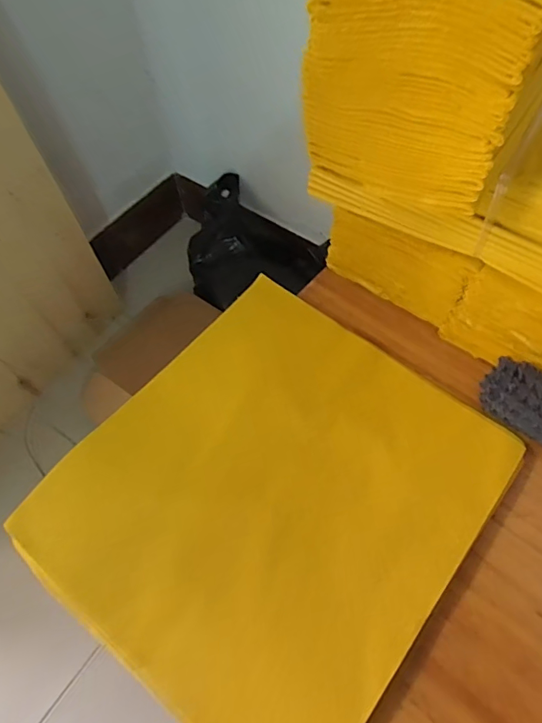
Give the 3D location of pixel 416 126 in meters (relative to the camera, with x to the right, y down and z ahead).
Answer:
(0.096, -0.152, 0.306)

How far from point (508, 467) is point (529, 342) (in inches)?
4.45

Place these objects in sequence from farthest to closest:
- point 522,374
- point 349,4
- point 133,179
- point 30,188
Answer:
1. point 133,179
2. point 30,188
3. point 522,374
4. point 349,4

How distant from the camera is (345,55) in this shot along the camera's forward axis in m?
0.306

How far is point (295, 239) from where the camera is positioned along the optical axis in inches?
39.07

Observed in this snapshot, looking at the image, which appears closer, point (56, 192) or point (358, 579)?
point (358, 579)

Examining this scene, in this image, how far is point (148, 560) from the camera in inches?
13.27

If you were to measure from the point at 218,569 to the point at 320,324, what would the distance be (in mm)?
244

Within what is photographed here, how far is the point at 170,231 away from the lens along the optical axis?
3.830 feet

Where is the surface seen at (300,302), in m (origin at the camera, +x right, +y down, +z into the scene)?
(0.031, -0.059, 0.472)

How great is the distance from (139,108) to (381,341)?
0.784 m

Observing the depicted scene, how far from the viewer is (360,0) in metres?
0.281

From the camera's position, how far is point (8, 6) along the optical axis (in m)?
0.739

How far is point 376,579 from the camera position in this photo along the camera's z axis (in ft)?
1.101

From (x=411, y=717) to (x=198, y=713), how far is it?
0.144 m

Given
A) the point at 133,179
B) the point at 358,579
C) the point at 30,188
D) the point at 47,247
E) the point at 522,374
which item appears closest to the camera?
the point at 358,579

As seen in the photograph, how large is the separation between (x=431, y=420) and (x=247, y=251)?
680 millimetres

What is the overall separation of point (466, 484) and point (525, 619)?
10.6cm

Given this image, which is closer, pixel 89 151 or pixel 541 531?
pixel 541 531

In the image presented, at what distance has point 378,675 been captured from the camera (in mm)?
298

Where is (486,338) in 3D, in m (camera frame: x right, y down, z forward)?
(0.206, -0.021, 0.427)

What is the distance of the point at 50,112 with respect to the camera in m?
0.855

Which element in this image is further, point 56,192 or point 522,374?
point 56,192
